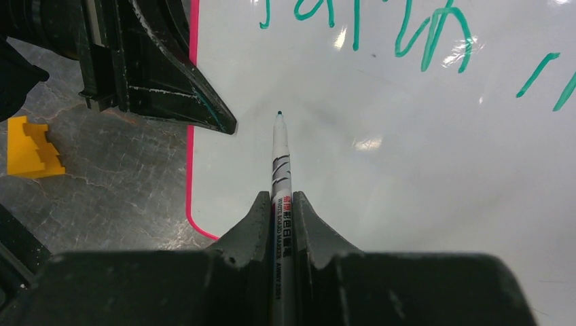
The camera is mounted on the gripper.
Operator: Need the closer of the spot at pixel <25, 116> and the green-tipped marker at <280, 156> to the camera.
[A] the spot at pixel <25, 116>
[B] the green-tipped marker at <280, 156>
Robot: [B]
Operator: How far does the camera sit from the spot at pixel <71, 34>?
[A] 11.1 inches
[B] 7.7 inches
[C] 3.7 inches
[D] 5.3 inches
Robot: [B]
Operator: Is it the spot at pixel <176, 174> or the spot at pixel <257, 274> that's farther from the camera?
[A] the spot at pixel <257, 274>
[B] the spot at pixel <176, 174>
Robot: [B]
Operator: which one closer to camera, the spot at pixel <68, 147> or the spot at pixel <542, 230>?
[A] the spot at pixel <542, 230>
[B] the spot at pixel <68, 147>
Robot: [A]
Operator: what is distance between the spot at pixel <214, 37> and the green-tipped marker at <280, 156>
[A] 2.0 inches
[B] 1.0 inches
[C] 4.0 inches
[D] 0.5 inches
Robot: [C]
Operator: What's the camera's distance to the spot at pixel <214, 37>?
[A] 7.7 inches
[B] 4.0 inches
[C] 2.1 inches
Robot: [A]
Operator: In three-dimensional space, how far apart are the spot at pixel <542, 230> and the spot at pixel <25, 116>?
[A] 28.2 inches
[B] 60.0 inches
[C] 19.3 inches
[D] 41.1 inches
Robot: [C]
